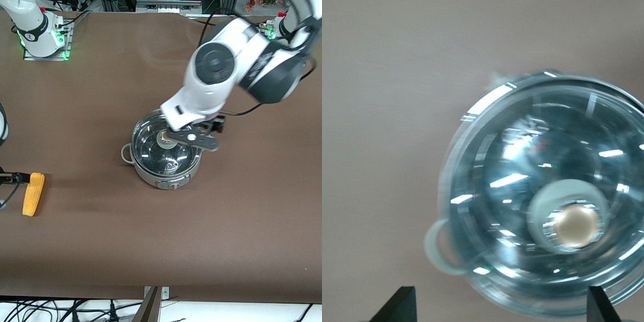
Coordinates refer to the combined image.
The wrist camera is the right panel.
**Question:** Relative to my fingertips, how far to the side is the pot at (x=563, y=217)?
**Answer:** 4.7 centimetres right, more or less.

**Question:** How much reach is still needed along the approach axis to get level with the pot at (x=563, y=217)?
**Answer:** Approximately 9.0 centimetres.

